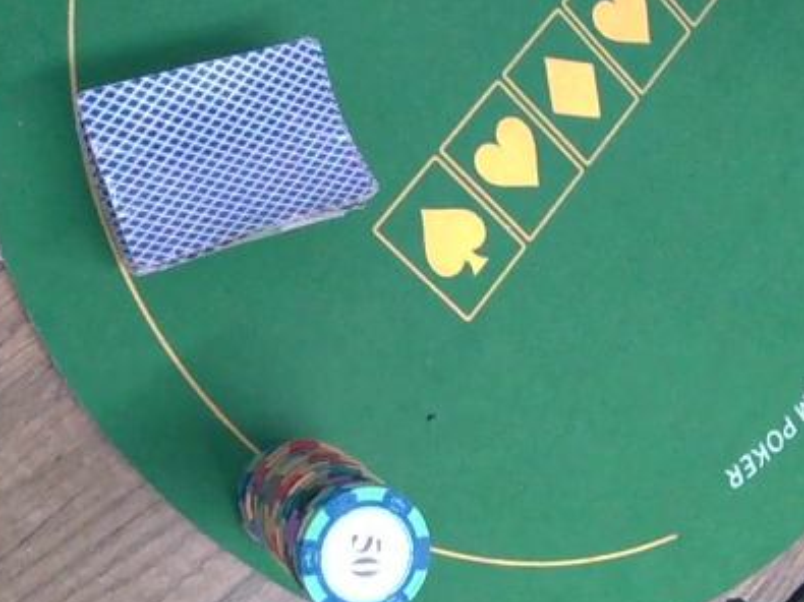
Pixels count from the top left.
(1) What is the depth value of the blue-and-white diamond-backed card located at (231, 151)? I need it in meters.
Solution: 0.268
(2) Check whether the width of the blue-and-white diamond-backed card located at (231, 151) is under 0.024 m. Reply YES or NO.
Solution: NO
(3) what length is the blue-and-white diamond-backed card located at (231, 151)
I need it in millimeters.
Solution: 86
